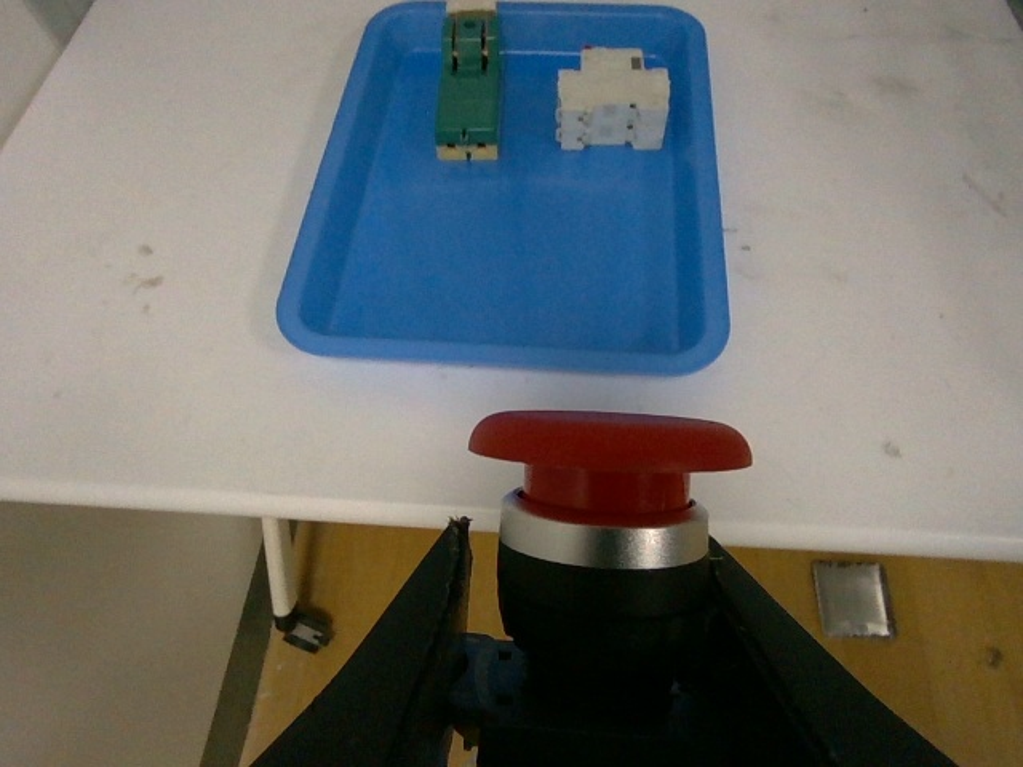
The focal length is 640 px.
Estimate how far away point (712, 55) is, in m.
0.52
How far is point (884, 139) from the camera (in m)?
0.47
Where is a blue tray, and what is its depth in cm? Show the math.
Position in the image: (545, 256)
Endpoints: (316, 179), (719, 192)
Size in the image = sqrt((719 - 316)^2 + (192 - 179)^2) = 403 px
Real size: about 26.7 cm
Distance = focal length * real size / size in the image = 640 * 26.7 / 403 = 42.4 cm
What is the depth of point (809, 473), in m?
0.35
